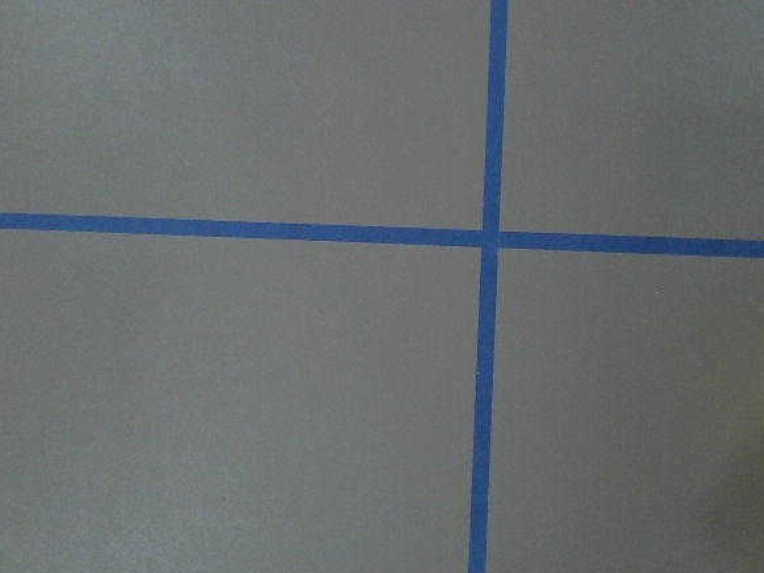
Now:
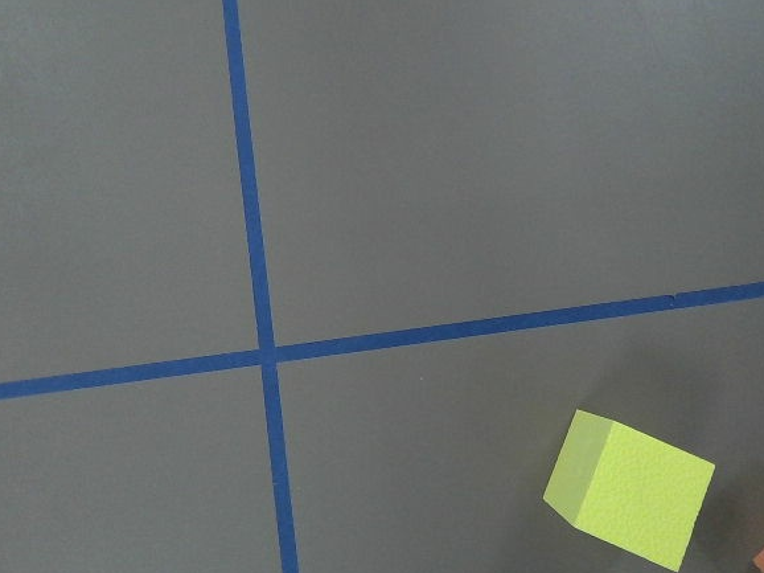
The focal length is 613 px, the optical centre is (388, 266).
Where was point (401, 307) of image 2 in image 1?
[646, 211]
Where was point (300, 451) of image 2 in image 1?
[510, 344]
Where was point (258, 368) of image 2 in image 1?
[478, 250]
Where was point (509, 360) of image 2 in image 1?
[761, 289]
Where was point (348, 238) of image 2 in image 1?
[599, 126]
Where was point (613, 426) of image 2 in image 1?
out of view
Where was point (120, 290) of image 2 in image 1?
[348, 145]
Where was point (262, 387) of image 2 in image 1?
[480, 270]
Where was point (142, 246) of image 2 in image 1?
[376, 103]
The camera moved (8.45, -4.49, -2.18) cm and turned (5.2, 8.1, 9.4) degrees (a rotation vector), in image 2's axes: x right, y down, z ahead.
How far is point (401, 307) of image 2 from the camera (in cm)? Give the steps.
In image 1: (646, 211)
Lens distortion: small
Without the rotation = (646, 211) rotated by (-5.2, -8.1, -9.4) degrees = (541, 236)
Disparity in x = 541 - 401 = 140 px
Pixels from centre = 541 - 388 = 153 px
Depth = (focal length * move right - pixels from centre * move ahead) / disparity = (613 * 8.45 - 153 * (-2.18)) / 140 = (5179.85 - (-333.54)) / 140 = 5513.39 / 140 = 39.4 cm
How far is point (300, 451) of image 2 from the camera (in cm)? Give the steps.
In image 1: (510, 344)
Lens distortion: small
Without the rotation = (510, 344) rotated by (-5.2, -8.1, -9.4) degrees = (439, 385)
Disparity in x = 439 - 300 = 139 px
Pixels from centre = 439 - 388 = 51 px
Depth = (focal length * move right - pixels from centre * move ahead) / disparity = (613 * 8.45 - 51 * (-2.18)) / 139 = (5179.85 - (-111.18)) / 139 = 5291.03 / 139 = 38.1 cm
